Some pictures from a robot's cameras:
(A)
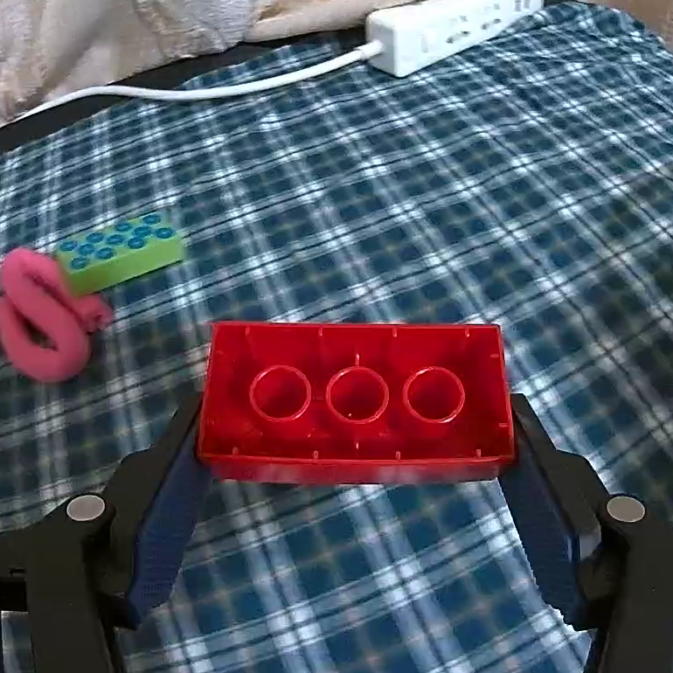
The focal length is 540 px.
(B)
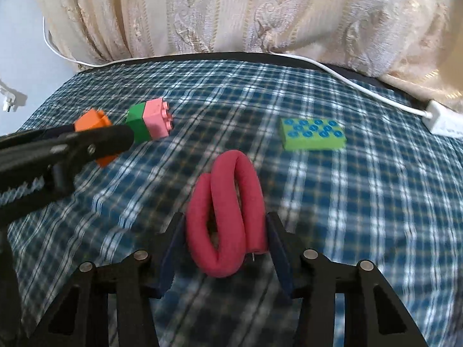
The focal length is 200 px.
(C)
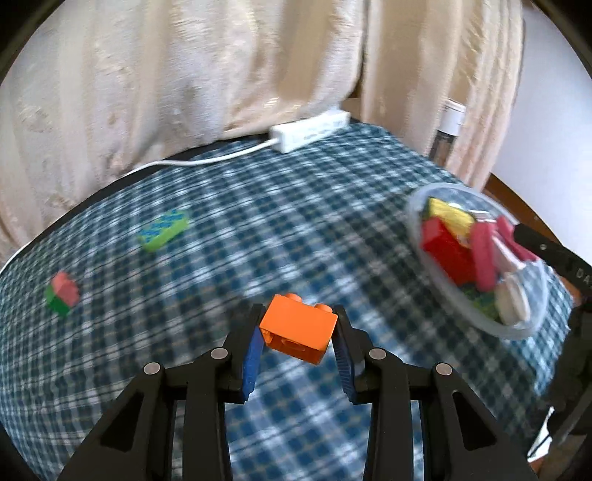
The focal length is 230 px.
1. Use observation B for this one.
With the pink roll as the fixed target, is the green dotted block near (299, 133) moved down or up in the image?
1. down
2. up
1
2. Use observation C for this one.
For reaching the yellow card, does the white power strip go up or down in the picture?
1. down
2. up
1
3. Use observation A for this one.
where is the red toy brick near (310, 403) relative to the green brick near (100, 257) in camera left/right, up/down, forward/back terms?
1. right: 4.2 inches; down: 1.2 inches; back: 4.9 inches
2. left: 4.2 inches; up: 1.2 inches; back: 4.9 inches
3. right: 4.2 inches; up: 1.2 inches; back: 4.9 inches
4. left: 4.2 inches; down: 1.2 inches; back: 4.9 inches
1
